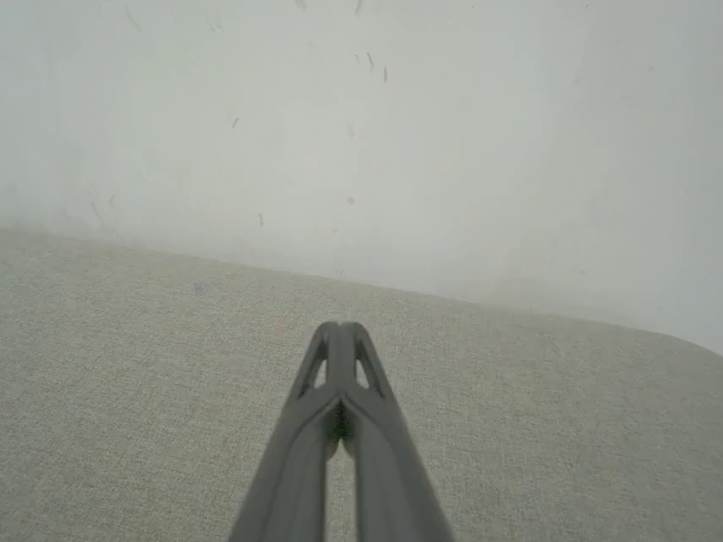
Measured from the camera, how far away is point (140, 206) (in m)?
0.61

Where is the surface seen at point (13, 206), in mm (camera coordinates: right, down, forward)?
(-569, -108, 656)

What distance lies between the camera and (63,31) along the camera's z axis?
0.51 metres

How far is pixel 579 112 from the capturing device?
18.23 inches

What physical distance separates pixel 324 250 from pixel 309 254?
2.5 centimetres

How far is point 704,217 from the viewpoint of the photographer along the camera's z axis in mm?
486

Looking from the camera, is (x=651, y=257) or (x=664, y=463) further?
(x=651, y=257)

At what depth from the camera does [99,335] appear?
32.4cm

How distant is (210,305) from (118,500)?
7.78 inches

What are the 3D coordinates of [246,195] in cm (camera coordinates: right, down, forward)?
(-15.8, -10.4, 57.7)

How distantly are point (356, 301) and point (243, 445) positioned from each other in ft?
0.66

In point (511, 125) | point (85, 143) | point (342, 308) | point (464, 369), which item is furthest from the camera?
point (85, 143)

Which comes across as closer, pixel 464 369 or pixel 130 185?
pixel 464 369

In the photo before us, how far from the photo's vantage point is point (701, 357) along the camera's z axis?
1.309ft

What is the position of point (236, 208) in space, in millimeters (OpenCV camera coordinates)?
(-176, -87, 588)

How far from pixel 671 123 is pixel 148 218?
671 millimetres

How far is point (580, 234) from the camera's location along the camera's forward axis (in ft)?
1.71

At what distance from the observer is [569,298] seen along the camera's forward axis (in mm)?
563

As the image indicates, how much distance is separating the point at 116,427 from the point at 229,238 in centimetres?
39.7

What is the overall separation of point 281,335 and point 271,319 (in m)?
0.03

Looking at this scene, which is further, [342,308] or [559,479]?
[342,308]

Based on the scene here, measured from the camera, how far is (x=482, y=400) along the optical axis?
0.30 meters

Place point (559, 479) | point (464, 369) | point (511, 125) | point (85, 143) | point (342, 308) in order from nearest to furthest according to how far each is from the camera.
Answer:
1. point (559, 479)
2. point (464, 369)
3. point (342, 308)
4. point (511, 125)
5. point (85, 143)
